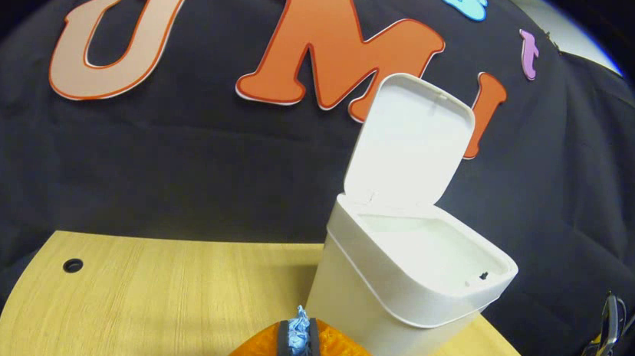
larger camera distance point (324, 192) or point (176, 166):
point (324, 192)
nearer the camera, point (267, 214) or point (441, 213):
point (441, 213)
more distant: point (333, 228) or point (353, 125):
point (353, 125)
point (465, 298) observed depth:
15.0 cm
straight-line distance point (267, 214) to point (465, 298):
40.5 cm
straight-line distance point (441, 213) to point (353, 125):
23.4 cm
